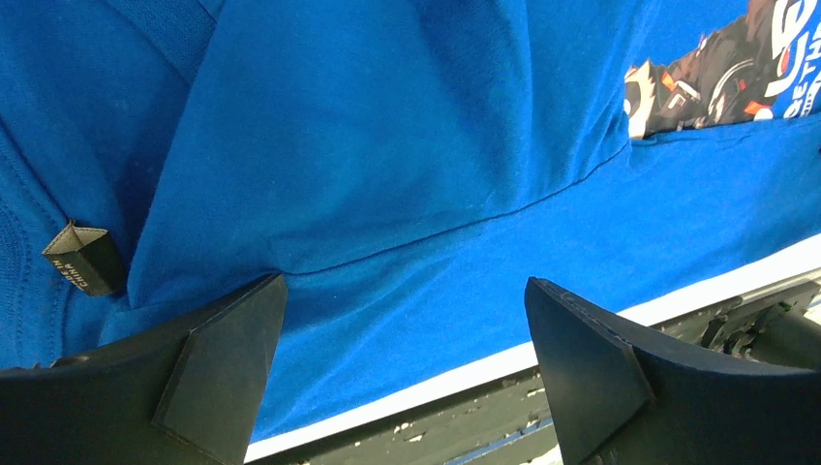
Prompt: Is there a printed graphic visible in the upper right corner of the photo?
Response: Yes, there is.

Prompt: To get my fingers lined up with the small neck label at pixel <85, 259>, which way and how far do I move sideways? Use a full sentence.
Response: The off-center distance of the small neck label at pixel <85, 259> from the gripper centerline is 0.09m to the left.

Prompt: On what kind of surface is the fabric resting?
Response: The fabric is resting on a white surface whose edge is visible.

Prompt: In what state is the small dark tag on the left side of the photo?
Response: The tag is folded into a loop that stands out from the fabric.

